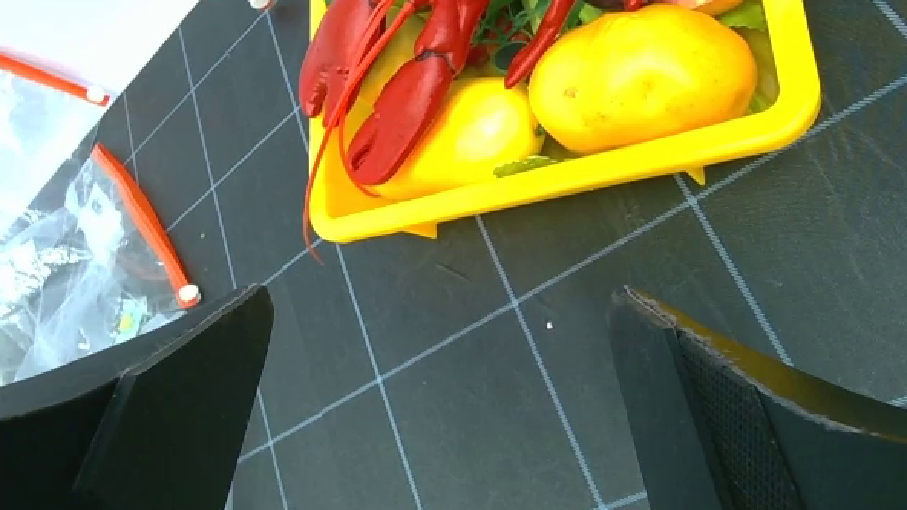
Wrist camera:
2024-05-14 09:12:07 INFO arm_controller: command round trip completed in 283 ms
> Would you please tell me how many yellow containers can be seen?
There is one yellow container.
> Does the TCP fall short of the tray at pixel (471, 195) after 6.7cm along its heading? (yes/no)
yes
> Please check if the fingers are aligned to the tray at pixel (471, 195) within 3cm. (yes/no)
no
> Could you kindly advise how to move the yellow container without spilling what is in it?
Keep it level and move slowly.
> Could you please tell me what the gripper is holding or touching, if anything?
The gripper isn't holding anything; its jaws are open and empty.
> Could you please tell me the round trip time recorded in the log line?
The recorded round trip time is 283 ms.
